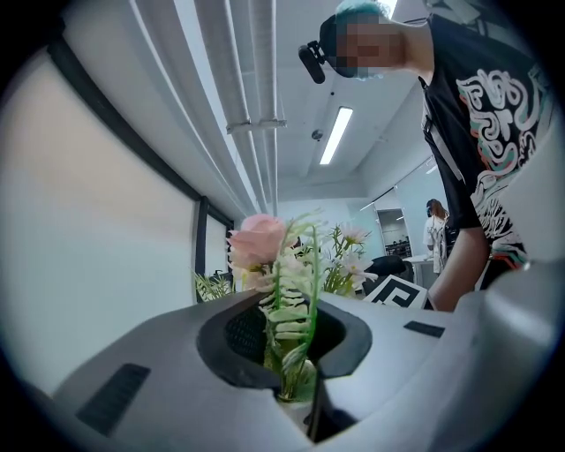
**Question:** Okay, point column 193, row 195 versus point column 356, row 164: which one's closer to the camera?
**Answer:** point column 193, row 195

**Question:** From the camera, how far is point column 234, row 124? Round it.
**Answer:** roughly 0.8 m

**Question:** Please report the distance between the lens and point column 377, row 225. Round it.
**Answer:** roughly 3.4 m

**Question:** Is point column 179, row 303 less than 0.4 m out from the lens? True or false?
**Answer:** false

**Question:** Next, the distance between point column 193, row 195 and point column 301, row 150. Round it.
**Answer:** roughly 2.6 m

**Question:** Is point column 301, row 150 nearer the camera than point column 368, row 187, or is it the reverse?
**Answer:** point column 301, row 150

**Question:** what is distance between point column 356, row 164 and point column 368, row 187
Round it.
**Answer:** roughly 0.8 m

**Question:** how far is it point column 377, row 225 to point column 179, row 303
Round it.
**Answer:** roughly 4.4 m

